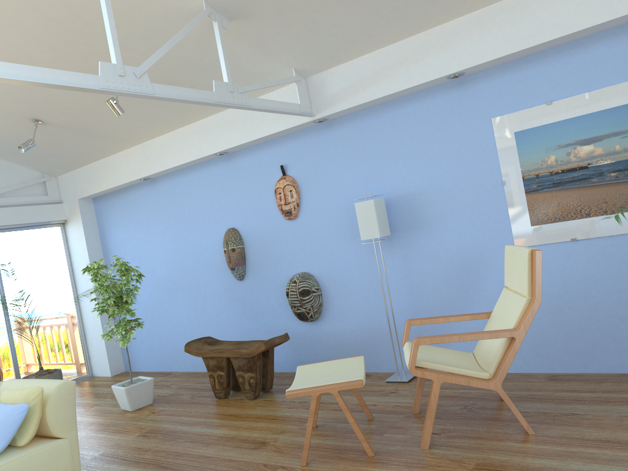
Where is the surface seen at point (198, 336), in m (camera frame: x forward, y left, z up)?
(5.94, 1.26, -1.11)

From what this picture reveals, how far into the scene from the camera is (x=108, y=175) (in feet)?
20.4

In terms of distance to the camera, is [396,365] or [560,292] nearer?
[560,292]

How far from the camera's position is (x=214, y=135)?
519 cm

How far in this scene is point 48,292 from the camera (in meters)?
6.59

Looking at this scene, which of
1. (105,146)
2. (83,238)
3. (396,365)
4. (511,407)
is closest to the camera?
(511,407)

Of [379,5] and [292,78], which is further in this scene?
[292,78]

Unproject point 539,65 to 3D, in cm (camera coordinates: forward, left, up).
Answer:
(366, -152, 115)

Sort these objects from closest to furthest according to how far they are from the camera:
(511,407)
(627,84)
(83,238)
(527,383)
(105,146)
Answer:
1. (511,407)
2. (627,84)
3. (527,383)
4. (105,146)
5. (83,238)

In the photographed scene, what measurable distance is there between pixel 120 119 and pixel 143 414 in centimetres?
278

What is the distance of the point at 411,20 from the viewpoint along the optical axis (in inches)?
149

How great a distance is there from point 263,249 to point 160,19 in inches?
88.7

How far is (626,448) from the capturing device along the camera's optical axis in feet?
8.50

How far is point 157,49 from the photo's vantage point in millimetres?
4216

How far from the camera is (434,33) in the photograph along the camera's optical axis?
385cm

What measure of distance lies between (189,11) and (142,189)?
2845 mm

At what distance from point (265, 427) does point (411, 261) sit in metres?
1.69

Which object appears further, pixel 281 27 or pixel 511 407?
pixel 281 27

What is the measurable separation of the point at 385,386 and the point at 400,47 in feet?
8.43

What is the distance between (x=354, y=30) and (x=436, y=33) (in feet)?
1.89

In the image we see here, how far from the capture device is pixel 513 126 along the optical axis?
3795mm

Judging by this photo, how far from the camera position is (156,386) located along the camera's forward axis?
5.67 metres

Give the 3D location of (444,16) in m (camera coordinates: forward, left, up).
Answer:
(3.73, -0.89, 1.50)
